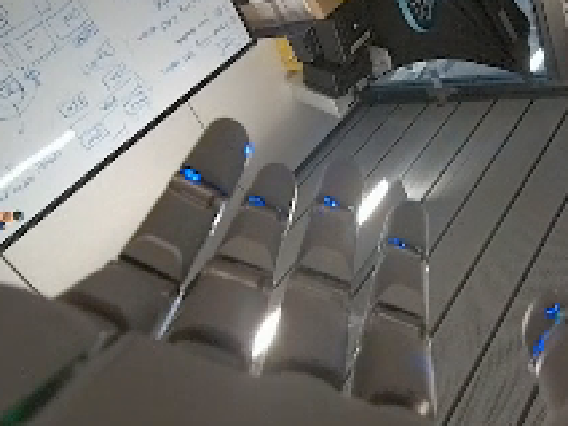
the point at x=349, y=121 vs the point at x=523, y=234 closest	the point at x=523, y=234
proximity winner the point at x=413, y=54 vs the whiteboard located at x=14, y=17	the whiteboard located at x=14, y=17
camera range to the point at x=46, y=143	2.03 m
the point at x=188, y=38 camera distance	2.25 m
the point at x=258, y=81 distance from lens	2.74 m
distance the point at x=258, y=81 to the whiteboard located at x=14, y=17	1.03 m
